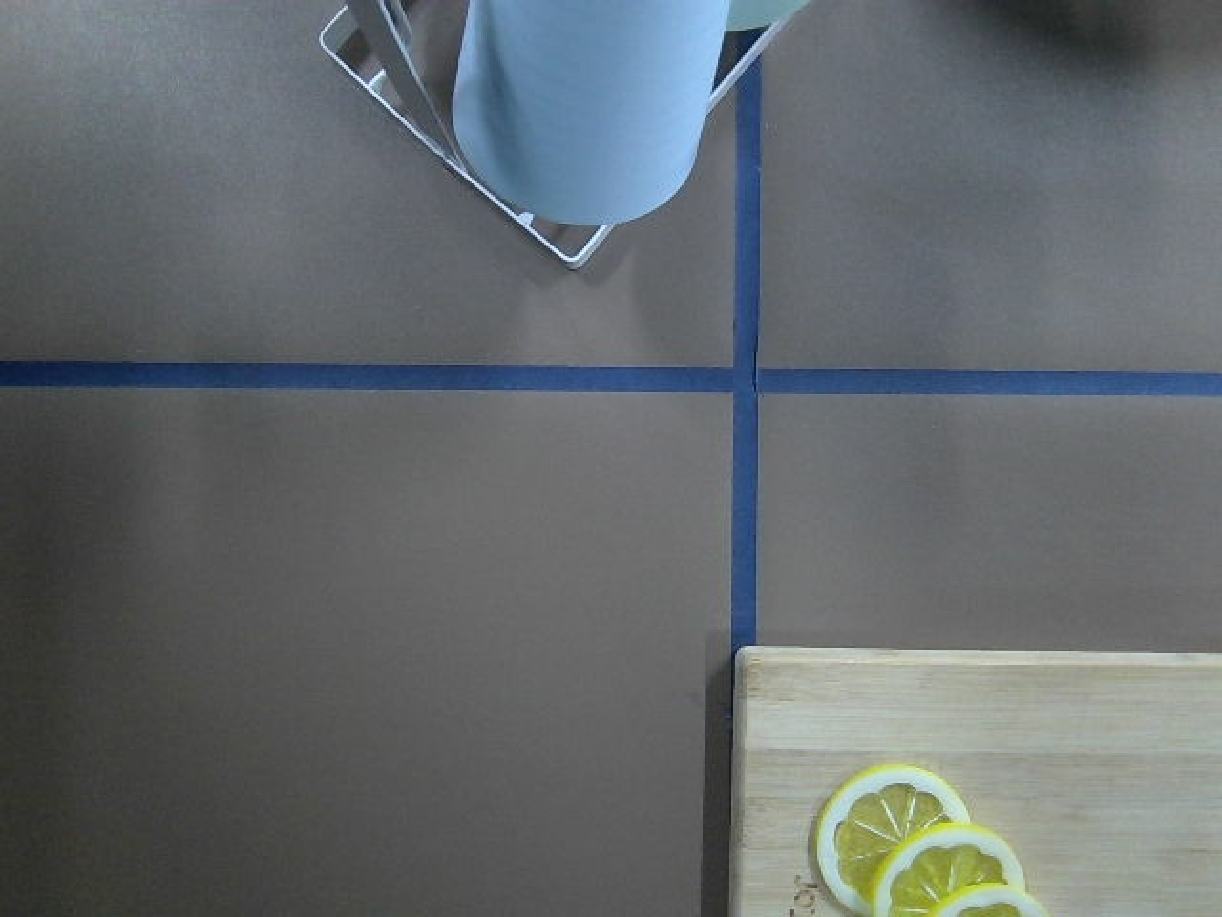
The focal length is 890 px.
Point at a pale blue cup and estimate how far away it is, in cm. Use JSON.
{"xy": [579, 94], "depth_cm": 21.7}
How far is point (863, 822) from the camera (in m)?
0.336
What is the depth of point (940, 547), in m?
0.355
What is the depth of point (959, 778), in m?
0.340
